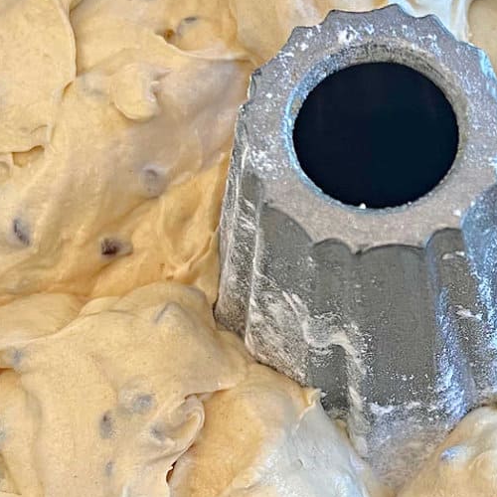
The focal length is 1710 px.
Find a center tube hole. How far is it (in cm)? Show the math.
Location: (376, 135)
Opposite edges: (292, 136), (458, 133)
Size in the image = √((458 - 292)² + (136 - 133)²) = 166 px
Real size ≈ 3.5 cm
Depth = focal length · real size / size in the image = 1710 · 3.5 / 166 = 36.1 cm
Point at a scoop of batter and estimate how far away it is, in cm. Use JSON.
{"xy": [111, 85], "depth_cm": 37.1}
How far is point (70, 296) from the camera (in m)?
0.38
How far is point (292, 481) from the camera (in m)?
0.35
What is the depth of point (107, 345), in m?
0.36
